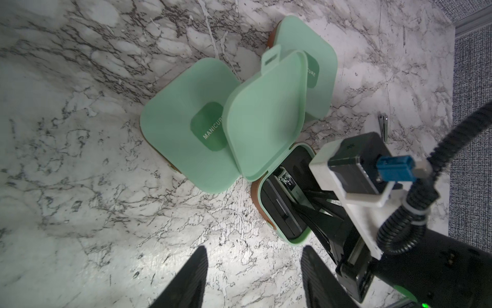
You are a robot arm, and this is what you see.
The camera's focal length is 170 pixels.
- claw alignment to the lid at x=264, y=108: right: 13 mm and up: 53 mm
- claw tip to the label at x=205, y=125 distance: 115 mm
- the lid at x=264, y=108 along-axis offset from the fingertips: 101 mm
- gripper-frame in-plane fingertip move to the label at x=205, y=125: left: 43 mm and up: 38 mm
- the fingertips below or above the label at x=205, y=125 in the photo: below
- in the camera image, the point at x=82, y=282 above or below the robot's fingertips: below
